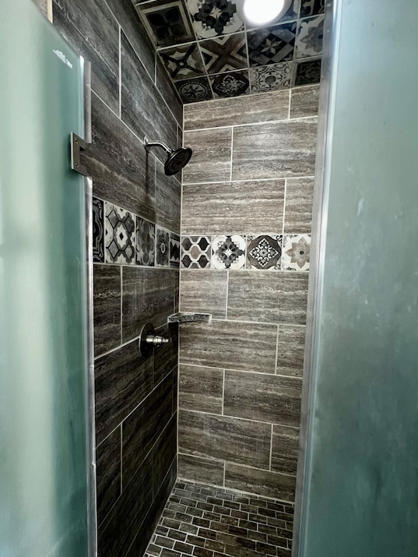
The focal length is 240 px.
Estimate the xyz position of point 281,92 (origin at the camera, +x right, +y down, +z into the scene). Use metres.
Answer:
(0.34, -0.87, 1.25)

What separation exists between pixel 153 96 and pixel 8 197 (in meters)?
0.89

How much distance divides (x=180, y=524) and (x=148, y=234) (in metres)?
1.36

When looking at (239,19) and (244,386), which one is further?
(244,386)

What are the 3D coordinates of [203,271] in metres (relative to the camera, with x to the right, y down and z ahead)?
(-0.04, -0.03, 1.34)

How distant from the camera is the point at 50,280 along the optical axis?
459 millimetres

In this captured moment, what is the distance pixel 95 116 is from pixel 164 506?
65.4 inches

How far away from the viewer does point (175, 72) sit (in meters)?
1.15

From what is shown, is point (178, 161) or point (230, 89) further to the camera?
point (230, 89)

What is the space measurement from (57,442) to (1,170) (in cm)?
52

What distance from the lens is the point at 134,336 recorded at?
0.86 m

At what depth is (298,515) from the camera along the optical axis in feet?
1.57

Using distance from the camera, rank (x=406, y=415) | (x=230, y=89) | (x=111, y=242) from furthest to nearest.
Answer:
(x=230, y=89), (x=111, y=242), (x=406, y=415)

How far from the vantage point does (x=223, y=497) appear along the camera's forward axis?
1.21m

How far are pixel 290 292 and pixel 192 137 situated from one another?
964 millimetres

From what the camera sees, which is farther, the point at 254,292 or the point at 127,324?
the point at 254,292

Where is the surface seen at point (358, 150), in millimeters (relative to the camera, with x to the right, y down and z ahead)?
(256, -216, 455)

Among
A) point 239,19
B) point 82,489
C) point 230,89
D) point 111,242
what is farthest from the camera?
point 230,89

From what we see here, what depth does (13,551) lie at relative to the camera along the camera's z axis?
35 cm

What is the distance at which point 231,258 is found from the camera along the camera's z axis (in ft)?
4.26

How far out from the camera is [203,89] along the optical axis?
1.25 meters

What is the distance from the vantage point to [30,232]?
42 centimetres

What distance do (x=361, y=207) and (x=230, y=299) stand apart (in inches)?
35.3
